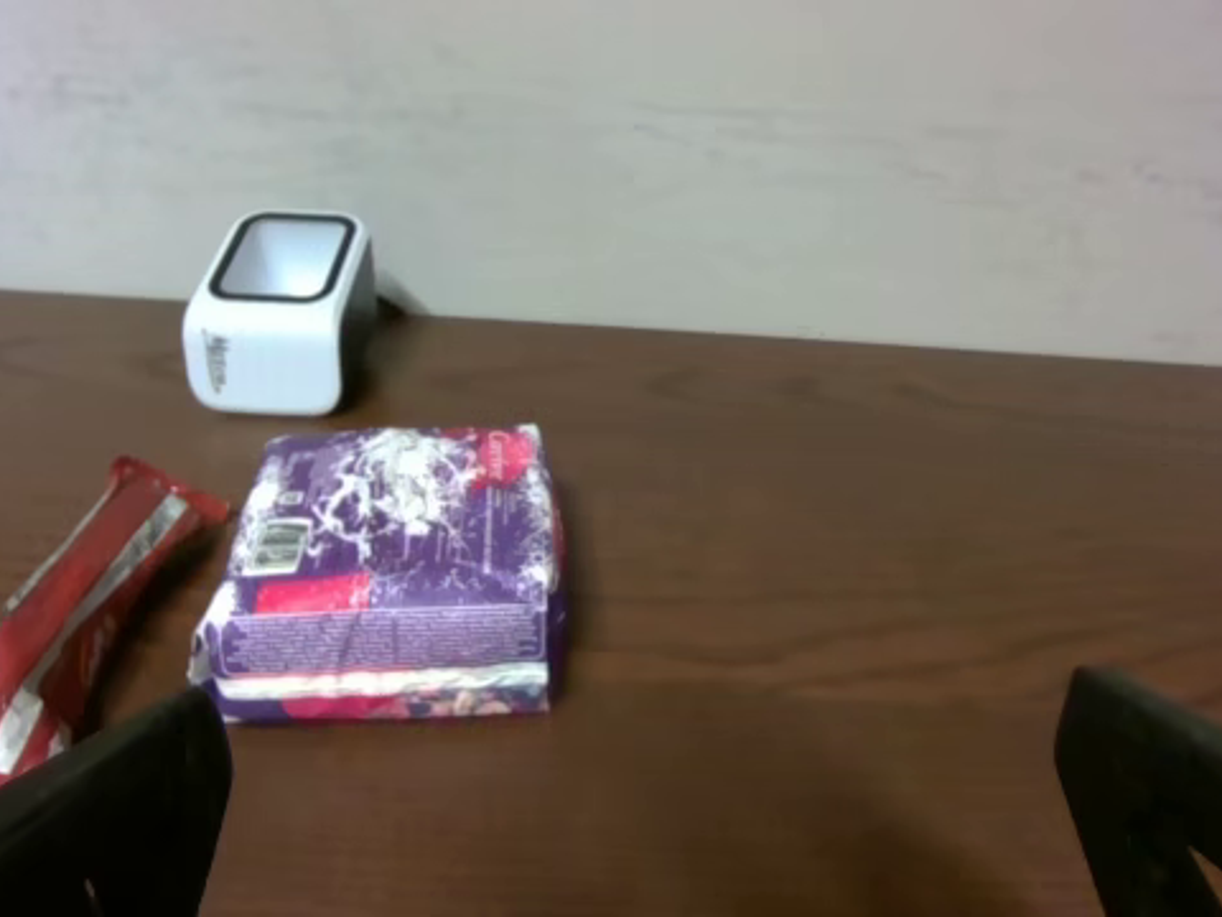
If the robot picked up the white barcode scanner at column 281, row 309 and carried it over to the purple snack pack at column 383, row 620, would it move up or down in the image? Return JSON.
Answer: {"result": "down"}
Is the 0.18 m finger gap wide enough to fit the purple snack pack at column 383, row 620? Return JSON.
Answer: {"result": true}
When the white barcode scanner at column 281, row 309 is moved over to the purple snack pack at column 383, row 620, does it end up farther from the camera or closer to it? Return JSON.
Answer: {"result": "closer"}
